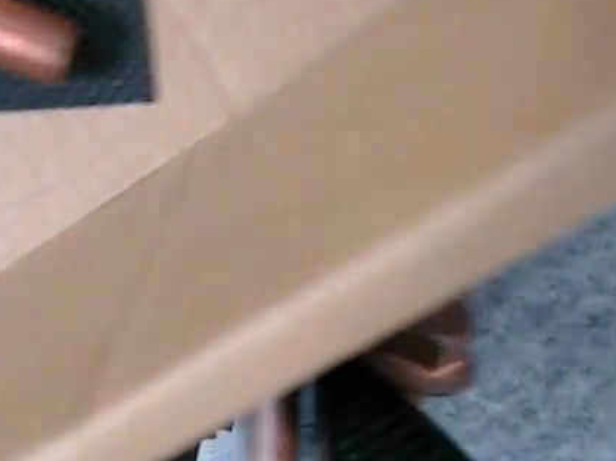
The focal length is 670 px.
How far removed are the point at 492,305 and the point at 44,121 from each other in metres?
0.08

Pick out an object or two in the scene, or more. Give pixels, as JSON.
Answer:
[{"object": "cardboard box", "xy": [395, 190]}]

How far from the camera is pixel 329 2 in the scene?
96 mm

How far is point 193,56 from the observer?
9.7 cm

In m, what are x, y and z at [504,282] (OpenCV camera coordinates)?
(0.032, 0.008, 0.111)

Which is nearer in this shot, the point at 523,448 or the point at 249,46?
the point at 249,46

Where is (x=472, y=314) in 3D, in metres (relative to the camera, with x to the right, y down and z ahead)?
(0.027, 0.014, 0.113)

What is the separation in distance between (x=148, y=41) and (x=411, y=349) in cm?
6.3

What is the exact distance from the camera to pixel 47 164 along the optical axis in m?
0.10

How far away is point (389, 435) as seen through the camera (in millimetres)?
94

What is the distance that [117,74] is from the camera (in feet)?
0.32

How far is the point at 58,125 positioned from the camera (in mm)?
99

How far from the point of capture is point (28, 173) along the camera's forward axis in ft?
0.33

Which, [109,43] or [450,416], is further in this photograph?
[450,416]

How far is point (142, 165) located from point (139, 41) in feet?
0.06

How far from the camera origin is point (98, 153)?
0.332 ft
